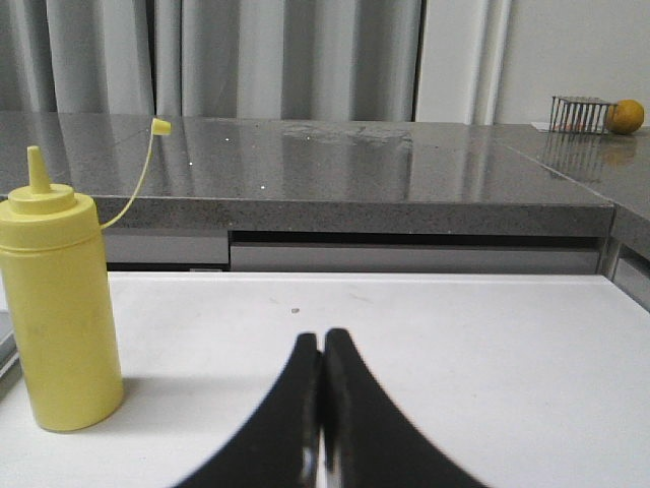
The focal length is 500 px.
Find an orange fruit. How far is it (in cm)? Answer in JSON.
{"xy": [628, 116], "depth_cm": 101.7}
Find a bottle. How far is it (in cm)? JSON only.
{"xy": [60, 304], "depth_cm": 32.6}
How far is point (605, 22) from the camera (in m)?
1.12
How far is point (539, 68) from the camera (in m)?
1.15
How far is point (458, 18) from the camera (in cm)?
110.8
